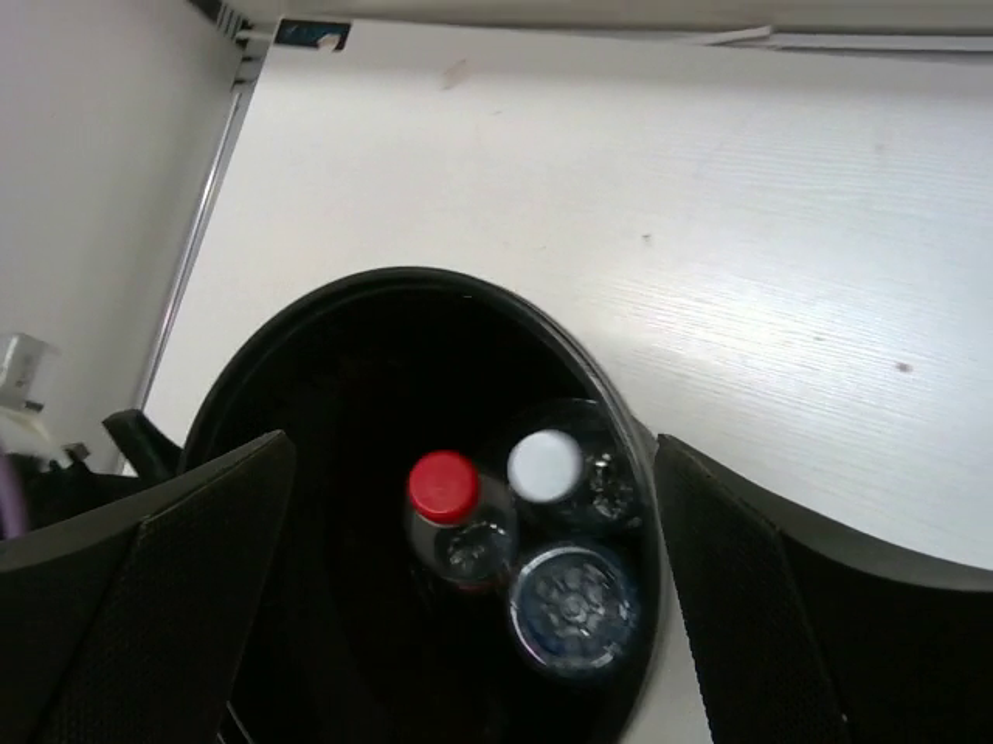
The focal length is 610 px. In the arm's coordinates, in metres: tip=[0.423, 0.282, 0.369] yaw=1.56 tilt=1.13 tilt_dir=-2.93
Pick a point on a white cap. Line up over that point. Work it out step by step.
White cap: at (546, 458)
Going straight down, the gripper lands at: (678, 485)
Gap right in the picture ≈ -0.024 m
Gap up in the picture ≈ 0.006 m
Picture right, in the arm's axes = (cos(yaw), sin(yaw)) = (cos(1.56), sin(1.56)) = (0.011, 1.000)
Picture up, in the arm's axes = (-sin(yaw), cos(yaw)) = (-1.000, 0.011)
Move = gap right × picture right + gap up × picture up = -0.024 × (0.011, 1.000) + 0.006 × (-1.000, 0.011) = (-0.006, -0.024) m
Goal = tip + move = (0.423, 0.282) + (-0.006, -0.024) = (0.417, 0.258) m
Distance to move = √((-0.006)² + (-0.024)²) = 0.025 m
Lined up before moving (within 0.02 m)? 0.025 ≥ 0.02, so no
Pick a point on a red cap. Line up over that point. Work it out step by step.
Red cap: at (442, 481)
Going straight down, the gripper lands at: (678, 485)
Gap right in the picture ≈ -0.067 m
Gap up in the picture ≈ -0.005 m
Picture right, in the arm's axes = (cos(yaw), sin(yaw)) = (cos(1.56), sin(1.56)) = (0.011, 1.000)
Picture up, in the arm's axes = (-sin(yaw), cos(yaw)) = (-1.000, 0.011)
Move = gap right × picture right + gap up × picture up = -0.067 × (0.011, 1.000) + (-0.005) × (-1.000, 0.011) = (0.004, -0.067) m
Goal = tip + move = (0.423, 0.282) + (0.004, -0.067) = (0.427, 0.215) m
Distance to move = √(0.004² + (-0.067)²) = 0.067 m
Lined up before moving (within 0.02 m)? 0.067 ≥ 0.02, so no
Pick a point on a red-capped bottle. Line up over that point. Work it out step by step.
Red-capped bottle: at (460, 510)
Going straight down, the gripper lands at: (678, 485)
Gap right in the picture ≈ -0.059 m
Gap up in the picture ≈ -0.018 m
Picture right, in the arm's axes = (cos(yaw), sin(yaw)) = (cos(1.56), sin(1.56)) = (0.011, 1.000)
Picture up, in the arm's axes = (-sin(yaw), cos(yaw)) = (-1.000, 0.011)
Move = gap right × picture right + gap up × picture up = -0.059 × (0.011, 1.000) + (-0.018) × (-1.000, 0.011) = (0.017, -0.059) m
Goal = tip + move = (0.423, 0.282) + (0.017, -0.059) = (0.440, 0.223) m
Distance to move = √(0.017² + (-0.059)²) = 0.061 m
Lined up before moving (within 0.02 m)? 0.061 ≥ 0.02, so no
